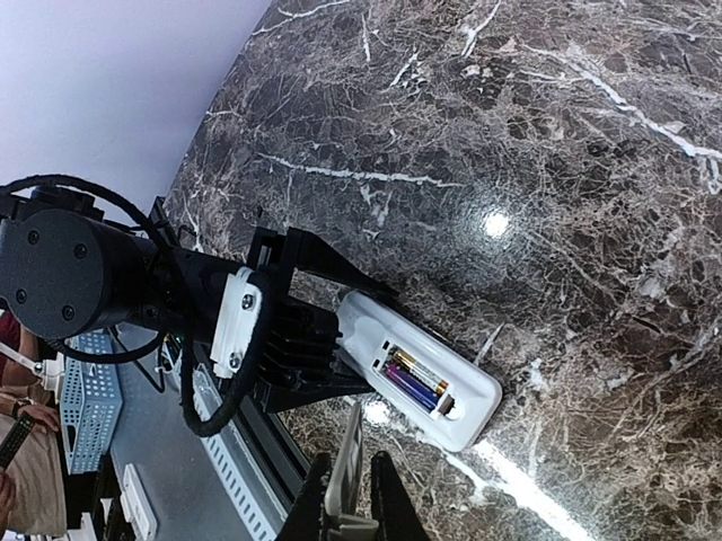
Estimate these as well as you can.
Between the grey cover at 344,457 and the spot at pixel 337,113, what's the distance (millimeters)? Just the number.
336
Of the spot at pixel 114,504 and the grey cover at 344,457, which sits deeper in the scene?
spot at pixel 114,504
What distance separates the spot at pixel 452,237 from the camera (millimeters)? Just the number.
247
